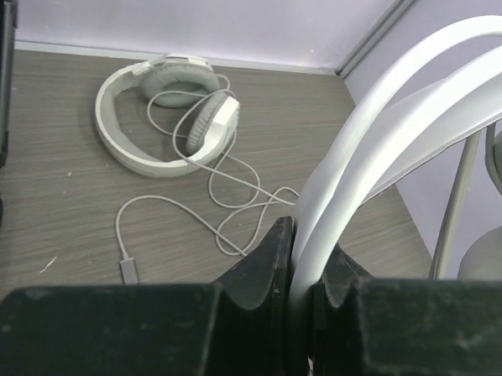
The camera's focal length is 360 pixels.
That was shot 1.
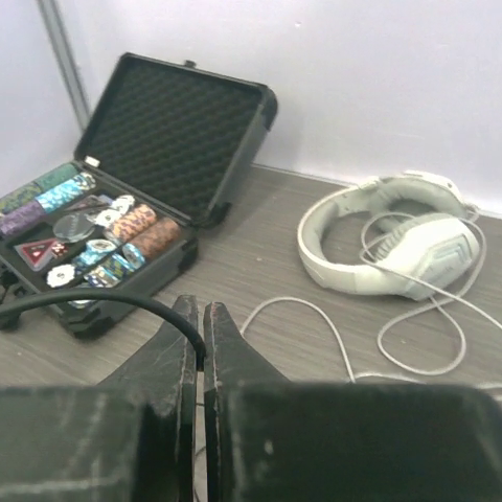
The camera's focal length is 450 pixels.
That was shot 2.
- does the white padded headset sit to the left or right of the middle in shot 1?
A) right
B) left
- B)
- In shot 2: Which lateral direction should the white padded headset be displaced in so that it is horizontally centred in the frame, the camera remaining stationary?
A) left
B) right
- A)
